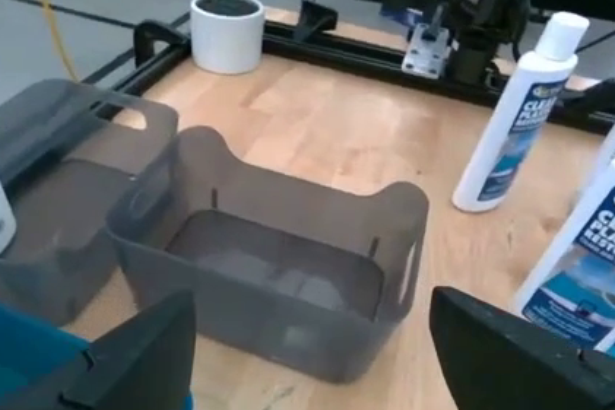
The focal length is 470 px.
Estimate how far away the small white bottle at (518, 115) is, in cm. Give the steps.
Real size ≈ 17.9 cm
Opposite edges: (467, 211), (573, 14)
Apparent size = sqrt((573 - 467)^2 + (211 - 14)^2) = 224 px
Distance from the camera = focal length * real size / apparent size = 470 * 17.9 / 224 = 37.6 cm
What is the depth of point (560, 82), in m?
0.366
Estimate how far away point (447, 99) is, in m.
0.615
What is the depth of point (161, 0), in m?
3.093
